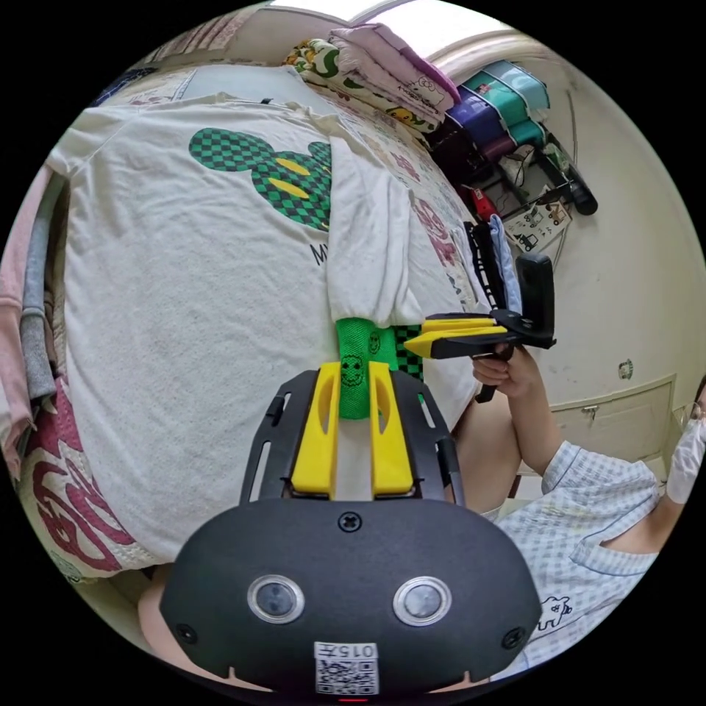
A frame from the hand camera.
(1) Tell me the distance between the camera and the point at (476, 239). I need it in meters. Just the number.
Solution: 0.575
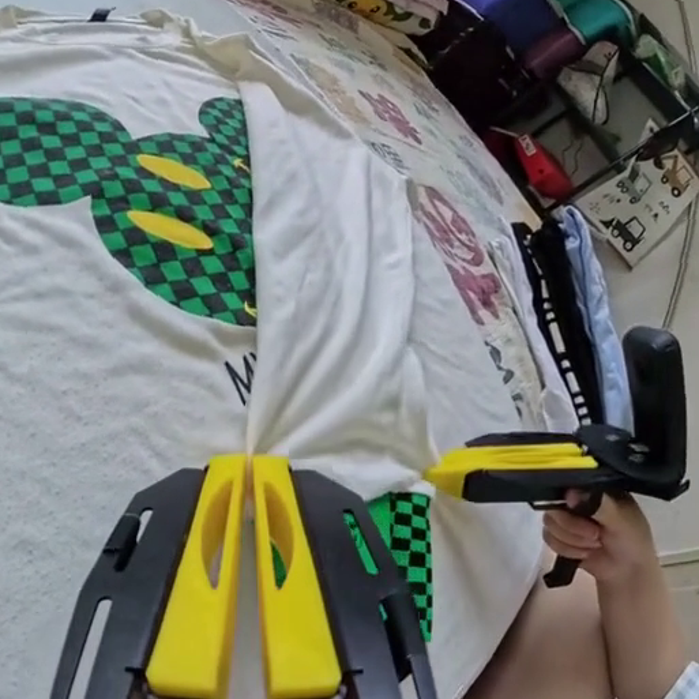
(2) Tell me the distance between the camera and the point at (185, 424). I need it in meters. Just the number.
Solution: 0.198
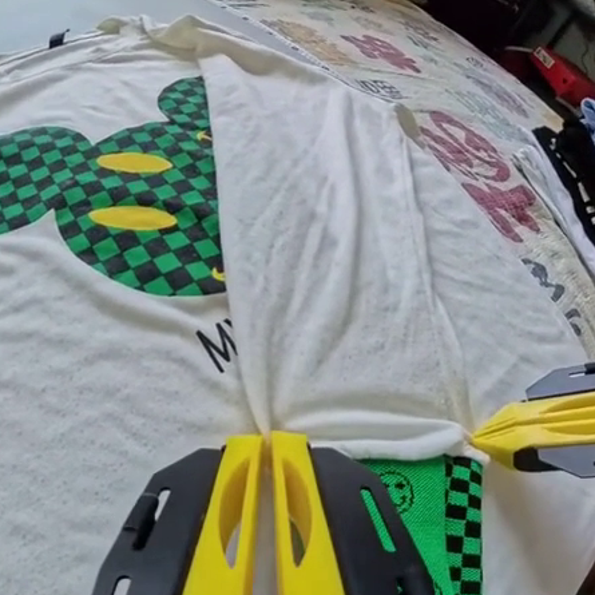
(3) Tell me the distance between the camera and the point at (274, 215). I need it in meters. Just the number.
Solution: 0.285
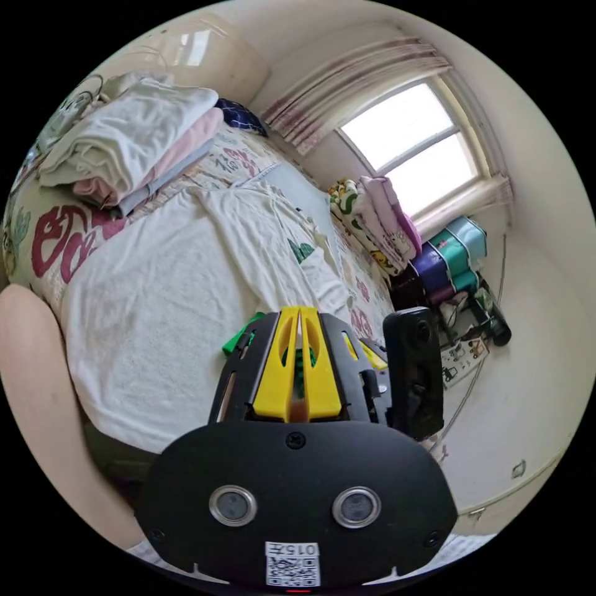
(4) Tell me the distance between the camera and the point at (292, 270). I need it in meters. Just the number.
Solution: 0.458
